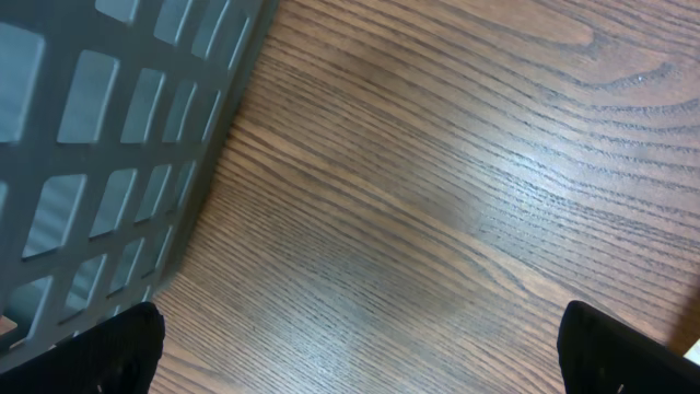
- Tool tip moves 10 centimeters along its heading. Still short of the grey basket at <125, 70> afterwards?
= no
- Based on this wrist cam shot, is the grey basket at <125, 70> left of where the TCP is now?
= yes
